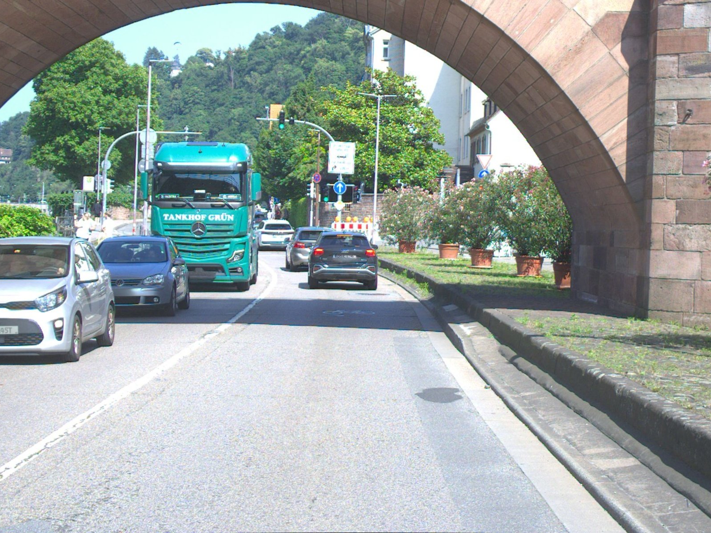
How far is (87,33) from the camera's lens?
2656 cm

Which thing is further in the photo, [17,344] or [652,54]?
[652,54]

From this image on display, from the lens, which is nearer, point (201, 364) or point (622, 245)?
point (201, 364)

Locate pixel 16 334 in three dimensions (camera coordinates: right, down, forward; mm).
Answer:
(-3876, 772, 17409)

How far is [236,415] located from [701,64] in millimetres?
9634

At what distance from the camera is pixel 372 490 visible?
9292 millimetres

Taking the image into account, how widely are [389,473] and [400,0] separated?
1492cm

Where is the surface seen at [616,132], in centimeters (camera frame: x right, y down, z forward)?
(354, -181, 2064)

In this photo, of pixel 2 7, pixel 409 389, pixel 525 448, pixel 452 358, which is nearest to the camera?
pixel 525 448

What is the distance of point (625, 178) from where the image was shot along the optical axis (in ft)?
70.2

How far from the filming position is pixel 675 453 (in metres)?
9.54

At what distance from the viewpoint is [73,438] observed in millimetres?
11234

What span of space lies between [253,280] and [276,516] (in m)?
29.3

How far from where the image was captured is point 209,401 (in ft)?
45.5

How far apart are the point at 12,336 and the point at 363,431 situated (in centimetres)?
692

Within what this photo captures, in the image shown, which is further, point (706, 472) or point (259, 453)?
point (259, 453)

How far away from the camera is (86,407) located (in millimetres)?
13187

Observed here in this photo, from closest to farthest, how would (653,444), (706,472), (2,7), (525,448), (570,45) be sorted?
(706,472) < (653,444) < (525,448) < (570,45) < (2,7)

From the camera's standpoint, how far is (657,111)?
67.6 feet

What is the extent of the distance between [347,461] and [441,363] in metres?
8.08

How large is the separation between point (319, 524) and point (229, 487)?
1160 millimetres

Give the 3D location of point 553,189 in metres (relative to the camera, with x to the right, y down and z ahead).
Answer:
(4.30, -1.66, 32.95)

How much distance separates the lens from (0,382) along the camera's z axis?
50.3ft
